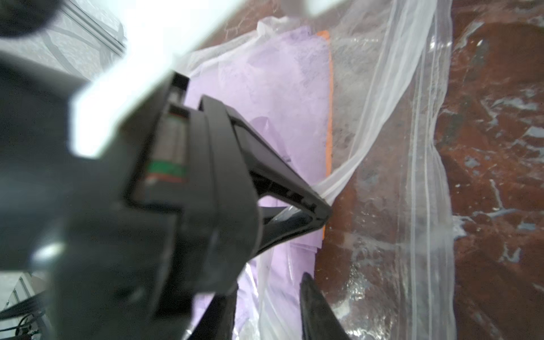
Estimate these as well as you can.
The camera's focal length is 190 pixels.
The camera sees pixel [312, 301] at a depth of 0.071 m.
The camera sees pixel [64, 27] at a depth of 0.593 m.
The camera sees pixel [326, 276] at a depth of 0.169 m.
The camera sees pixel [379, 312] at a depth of 0.144 m.
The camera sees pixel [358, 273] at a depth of 0.159 m.
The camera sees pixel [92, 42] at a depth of 0.648 m.
